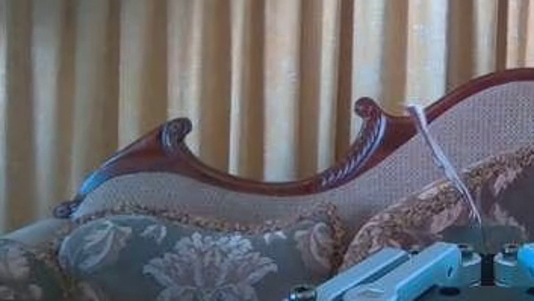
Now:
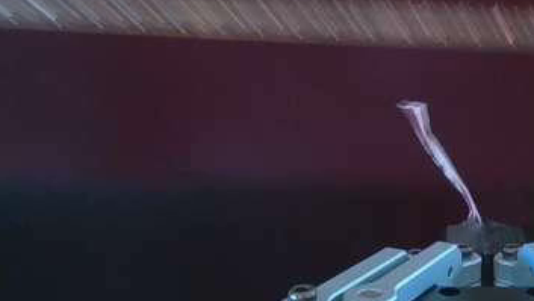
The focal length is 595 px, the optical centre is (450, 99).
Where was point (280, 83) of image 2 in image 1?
out of view
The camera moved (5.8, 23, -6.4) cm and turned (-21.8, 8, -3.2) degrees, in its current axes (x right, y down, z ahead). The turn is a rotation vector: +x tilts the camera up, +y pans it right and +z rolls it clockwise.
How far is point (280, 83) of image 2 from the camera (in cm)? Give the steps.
In image 1: out of view, so can't triangulate
Depth by eye ~ 38.6 cm
